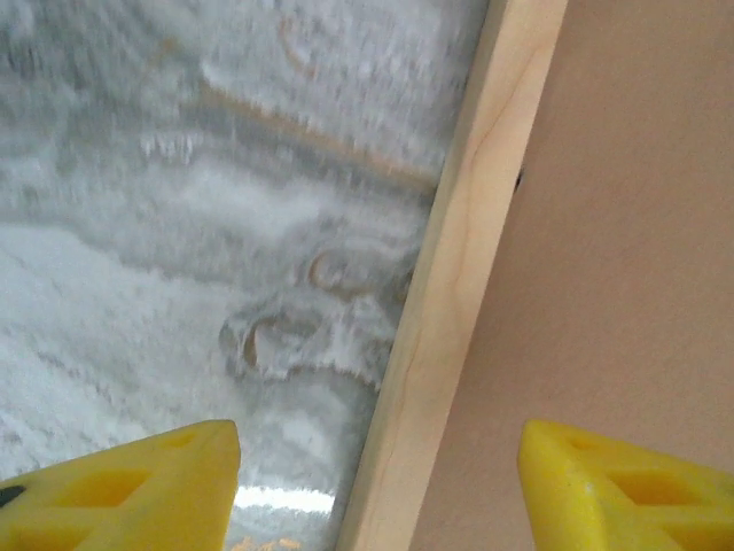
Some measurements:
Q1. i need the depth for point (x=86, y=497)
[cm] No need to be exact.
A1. 7 centimeters

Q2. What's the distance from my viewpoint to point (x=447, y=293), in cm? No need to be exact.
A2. 11 centimeters

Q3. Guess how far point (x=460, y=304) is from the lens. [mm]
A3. 112 millimeters

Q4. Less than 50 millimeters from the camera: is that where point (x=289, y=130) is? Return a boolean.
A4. False

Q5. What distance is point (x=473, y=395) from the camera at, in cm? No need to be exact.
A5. 13 centimeters

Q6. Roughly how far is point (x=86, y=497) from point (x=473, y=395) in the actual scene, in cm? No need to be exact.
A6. 10 centimeters

